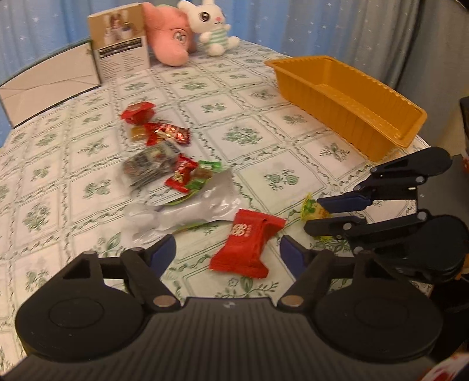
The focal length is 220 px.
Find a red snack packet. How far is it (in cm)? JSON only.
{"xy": [246, 245], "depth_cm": 17.1}
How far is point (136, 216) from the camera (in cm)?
19.2
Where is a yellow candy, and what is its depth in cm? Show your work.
Location: (312, 209)
Edge pixels: (301, 221), (319, 204)
Size in the image = √((319 - 301)² + (221 - 204)²) = 25 px
Real size ≈ 2.4 cm
Distance from the camera = focal length · real size / size in the image = 220 · 2.4 / 25 = 21.1 cm
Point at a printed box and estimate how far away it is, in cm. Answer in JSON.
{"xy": [120, 53], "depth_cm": 41.8}
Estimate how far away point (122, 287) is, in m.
0.161
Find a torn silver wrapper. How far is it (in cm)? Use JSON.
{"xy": [190, 211], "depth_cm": 19.7}
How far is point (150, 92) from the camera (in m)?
0.385
